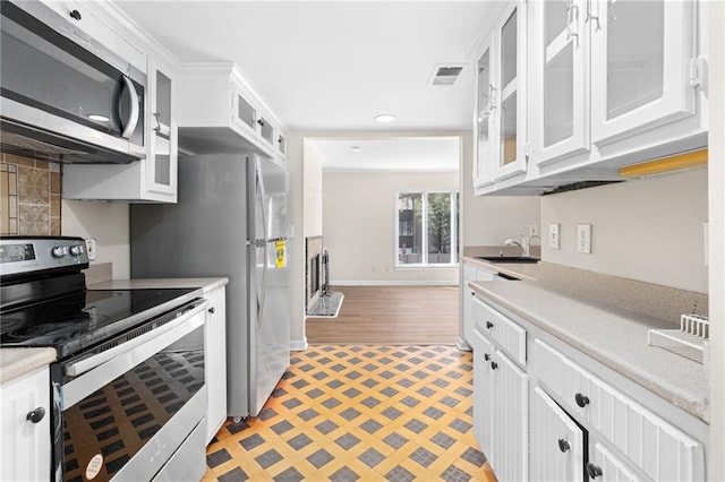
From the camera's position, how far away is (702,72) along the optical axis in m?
0.72

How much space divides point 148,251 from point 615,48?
2397 millimetres

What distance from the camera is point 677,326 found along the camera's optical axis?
3.67 feet

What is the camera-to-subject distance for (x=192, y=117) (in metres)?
2.26

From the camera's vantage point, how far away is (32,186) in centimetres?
164

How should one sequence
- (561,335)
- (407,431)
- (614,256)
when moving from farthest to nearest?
(407,431)
(614,256)
(561,335)

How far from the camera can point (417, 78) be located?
96.4 inches

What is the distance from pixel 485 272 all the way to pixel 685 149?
7.33 ft

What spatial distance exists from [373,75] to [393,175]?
5209 millimetres

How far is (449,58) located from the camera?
2.16 meters

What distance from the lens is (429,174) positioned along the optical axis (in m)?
7.57

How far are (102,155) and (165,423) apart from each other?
3.89ft

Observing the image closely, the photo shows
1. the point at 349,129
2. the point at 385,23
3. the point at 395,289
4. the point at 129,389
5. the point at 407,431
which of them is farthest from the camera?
the point at 395,289

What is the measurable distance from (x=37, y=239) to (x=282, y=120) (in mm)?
2245

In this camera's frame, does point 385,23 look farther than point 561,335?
Yes

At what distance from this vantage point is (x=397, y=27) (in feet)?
6.01

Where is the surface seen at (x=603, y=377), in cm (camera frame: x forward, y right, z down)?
(89, 58, 33)

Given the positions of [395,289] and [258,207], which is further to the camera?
[395,289]

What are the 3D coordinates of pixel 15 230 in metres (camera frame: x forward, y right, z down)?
(1.54, -1.45, -0.04)

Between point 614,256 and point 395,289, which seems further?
point 395,289

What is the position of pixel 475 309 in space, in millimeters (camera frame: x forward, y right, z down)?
(1883, 574, 349)

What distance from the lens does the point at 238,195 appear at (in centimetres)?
219

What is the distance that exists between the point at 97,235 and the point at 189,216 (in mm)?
470
